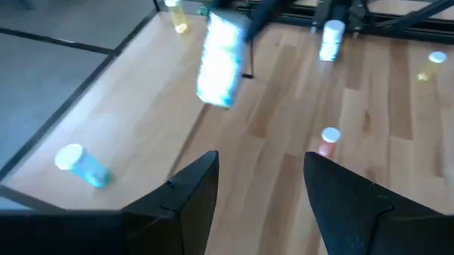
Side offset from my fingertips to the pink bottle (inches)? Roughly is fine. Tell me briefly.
It's 5 inches to the right.
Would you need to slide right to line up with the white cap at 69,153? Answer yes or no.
no
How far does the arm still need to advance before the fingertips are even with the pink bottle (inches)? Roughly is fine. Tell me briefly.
11 inches more.
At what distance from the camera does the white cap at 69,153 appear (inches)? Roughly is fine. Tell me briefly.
Approximately 10 inches.
